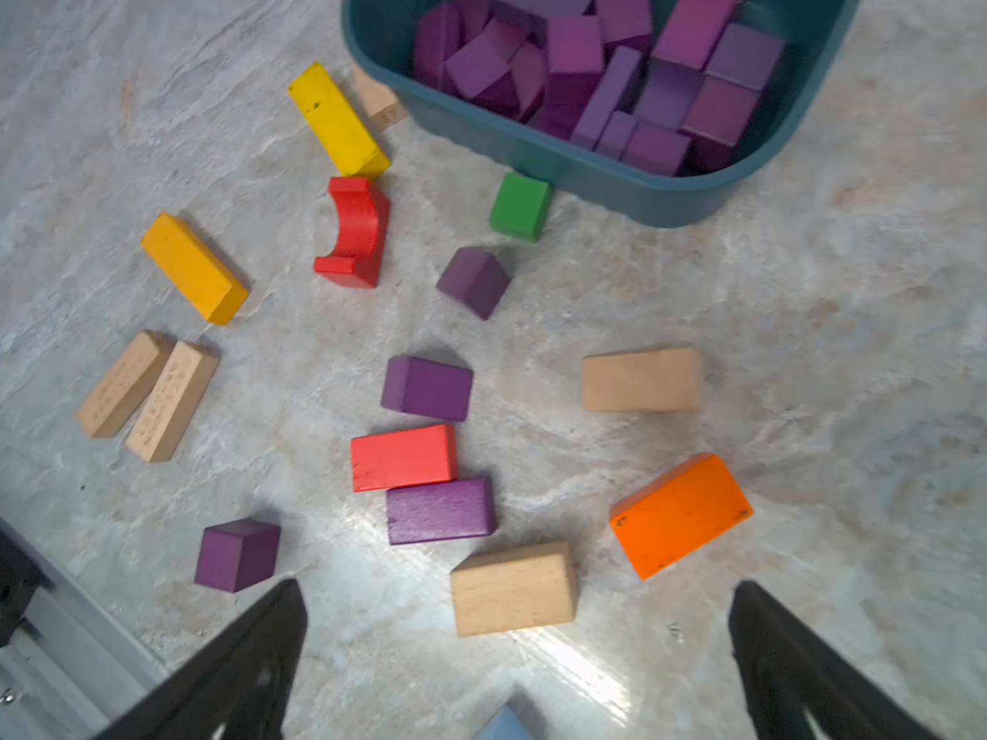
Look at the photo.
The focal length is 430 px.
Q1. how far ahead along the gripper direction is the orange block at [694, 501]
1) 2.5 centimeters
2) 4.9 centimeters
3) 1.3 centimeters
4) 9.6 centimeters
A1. 4) 9.6 centimeters

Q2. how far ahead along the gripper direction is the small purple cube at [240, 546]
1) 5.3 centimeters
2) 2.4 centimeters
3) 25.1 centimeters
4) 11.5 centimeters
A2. 4) 11.5 centimeters

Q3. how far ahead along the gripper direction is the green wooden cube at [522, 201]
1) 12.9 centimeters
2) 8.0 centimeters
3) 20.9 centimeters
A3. 3) 20.9 centimeters

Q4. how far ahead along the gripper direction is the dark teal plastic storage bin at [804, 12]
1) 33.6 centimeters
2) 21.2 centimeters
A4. 2) 21.2 centimeters

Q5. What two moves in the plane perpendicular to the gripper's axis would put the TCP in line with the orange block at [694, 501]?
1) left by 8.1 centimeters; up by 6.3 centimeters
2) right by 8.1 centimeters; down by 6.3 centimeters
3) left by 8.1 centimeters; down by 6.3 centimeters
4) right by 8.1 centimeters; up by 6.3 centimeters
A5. 2) right by 8.1 centimeters; down by 6.3 centimeters

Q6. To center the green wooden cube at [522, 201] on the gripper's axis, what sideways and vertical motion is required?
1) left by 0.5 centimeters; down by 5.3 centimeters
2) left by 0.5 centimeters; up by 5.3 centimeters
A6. 2) left by 0.5 centimeters; up by 5.3 centimeters

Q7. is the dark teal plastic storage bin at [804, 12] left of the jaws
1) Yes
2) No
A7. 2) No

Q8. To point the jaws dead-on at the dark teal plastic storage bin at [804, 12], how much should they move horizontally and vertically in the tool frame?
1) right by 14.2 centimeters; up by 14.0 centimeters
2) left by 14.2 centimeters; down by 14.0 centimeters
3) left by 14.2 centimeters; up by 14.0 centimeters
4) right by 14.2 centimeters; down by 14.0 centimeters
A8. 1) right by 14.2 centimeters; up by 14.0 centimeters

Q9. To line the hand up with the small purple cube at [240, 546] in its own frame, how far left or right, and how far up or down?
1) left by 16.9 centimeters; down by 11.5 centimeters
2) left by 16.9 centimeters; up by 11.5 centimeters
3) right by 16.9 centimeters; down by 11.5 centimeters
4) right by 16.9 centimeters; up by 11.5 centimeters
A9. 1) left by 16.9 centimeters; down by 11.5 centimeters

